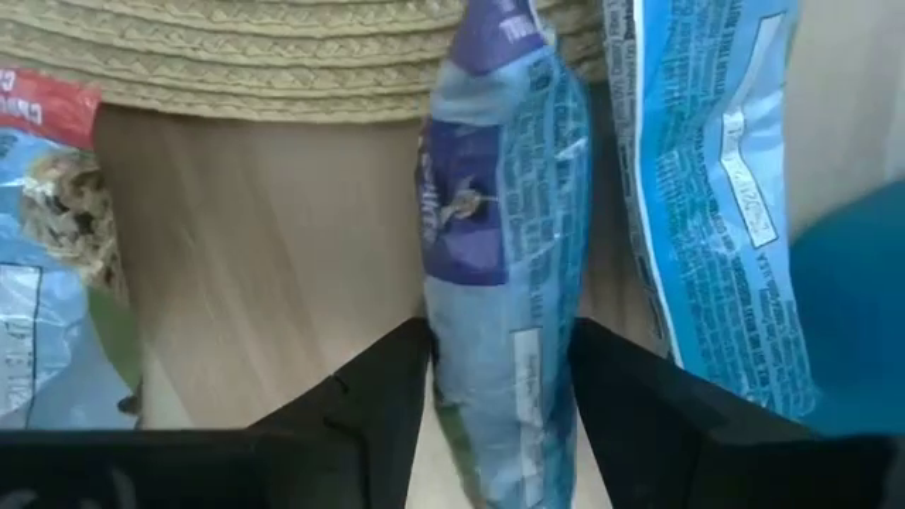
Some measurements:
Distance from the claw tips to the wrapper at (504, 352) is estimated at 2.5 centimeters.
